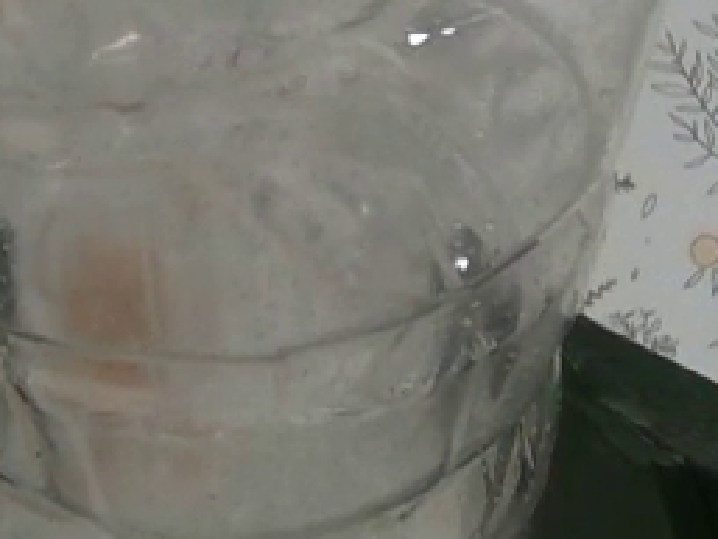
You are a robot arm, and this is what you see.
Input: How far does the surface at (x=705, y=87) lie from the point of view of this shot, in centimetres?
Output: 31.6 cm
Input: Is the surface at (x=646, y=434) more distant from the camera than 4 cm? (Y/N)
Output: Y
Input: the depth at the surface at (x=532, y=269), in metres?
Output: 0.330 m
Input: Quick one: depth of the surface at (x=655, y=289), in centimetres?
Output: 32.5 cm
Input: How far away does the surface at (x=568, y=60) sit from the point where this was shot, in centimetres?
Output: 32.2 cm
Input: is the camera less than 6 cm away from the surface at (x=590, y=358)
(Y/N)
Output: N
